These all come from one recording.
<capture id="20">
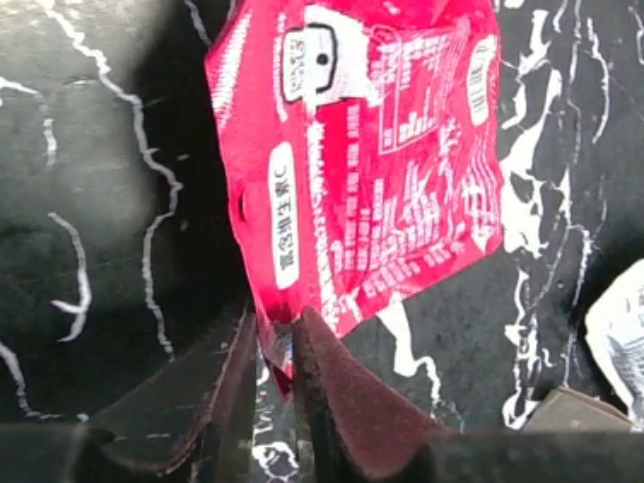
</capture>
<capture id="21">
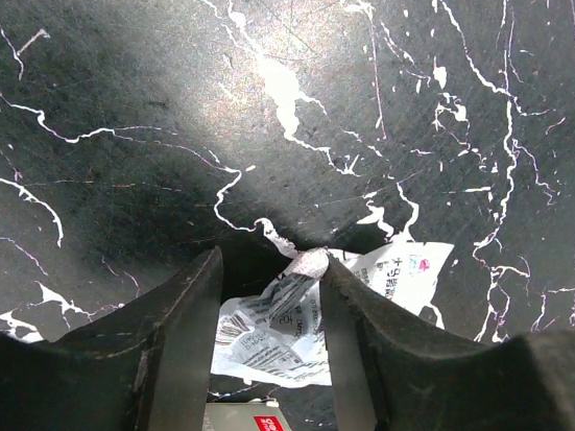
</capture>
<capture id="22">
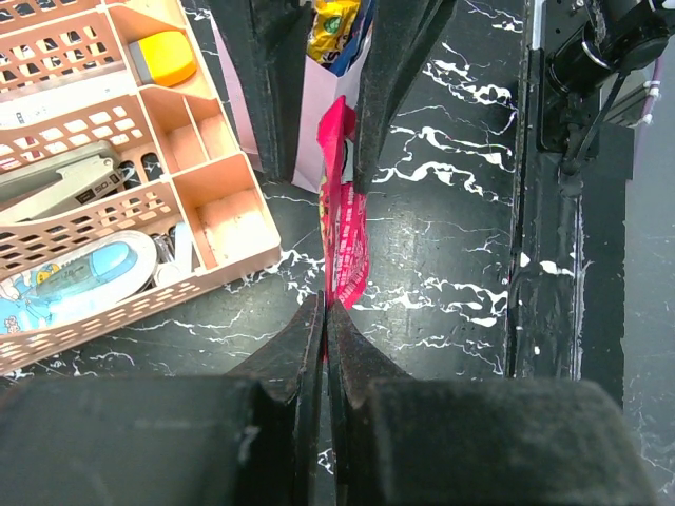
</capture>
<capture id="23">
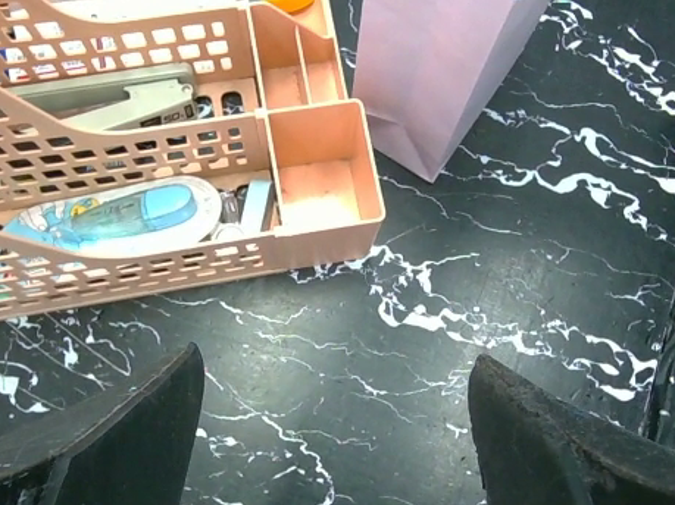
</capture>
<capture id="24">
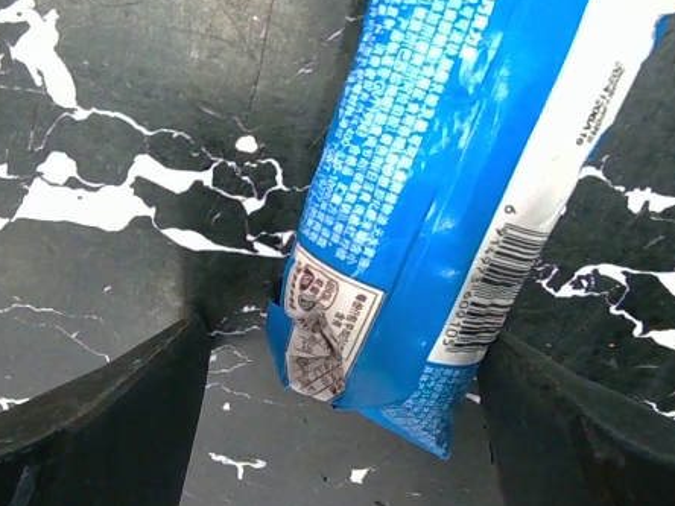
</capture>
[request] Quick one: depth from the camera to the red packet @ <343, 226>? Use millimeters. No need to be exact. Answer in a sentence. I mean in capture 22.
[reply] I'd say 160 mm.
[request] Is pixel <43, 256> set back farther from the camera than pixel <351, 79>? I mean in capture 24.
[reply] Yes.
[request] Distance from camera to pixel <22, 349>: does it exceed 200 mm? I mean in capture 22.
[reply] Yes.
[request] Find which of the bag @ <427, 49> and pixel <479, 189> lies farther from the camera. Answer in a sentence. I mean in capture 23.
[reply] I think pixel <479, 189>.
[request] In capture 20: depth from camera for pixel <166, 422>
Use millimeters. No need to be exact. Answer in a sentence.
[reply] It's 80 mm away.
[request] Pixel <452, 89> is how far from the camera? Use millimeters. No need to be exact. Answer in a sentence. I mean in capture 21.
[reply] Pixel <452, 89> sits about 167 mm away.
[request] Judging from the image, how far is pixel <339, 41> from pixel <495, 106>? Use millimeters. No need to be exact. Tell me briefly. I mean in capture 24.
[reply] About 39 mm apart.
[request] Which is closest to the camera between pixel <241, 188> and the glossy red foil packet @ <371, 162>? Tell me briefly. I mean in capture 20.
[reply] Pixel <241, 188>, I think.
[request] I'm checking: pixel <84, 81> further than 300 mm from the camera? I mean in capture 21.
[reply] No.
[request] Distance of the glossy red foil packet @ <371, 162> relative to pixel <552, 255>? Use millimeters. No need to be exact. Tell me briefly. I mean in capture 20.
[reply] Close to 97 mm.
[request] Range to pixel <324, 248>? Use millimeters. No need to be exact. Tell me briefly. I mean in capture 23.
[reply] 394 mm.
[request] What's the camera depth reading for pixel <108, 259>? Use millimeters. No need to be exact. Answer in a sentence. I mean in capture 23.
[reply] Its depth is about 337 mm.
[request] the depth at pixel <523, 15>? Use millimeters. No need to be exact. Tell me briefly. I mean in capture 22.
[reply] About 484 mm.
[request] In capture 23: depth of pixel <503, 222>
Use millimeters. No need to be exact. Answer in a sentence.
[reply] It's roughly 455 mm from the lens.
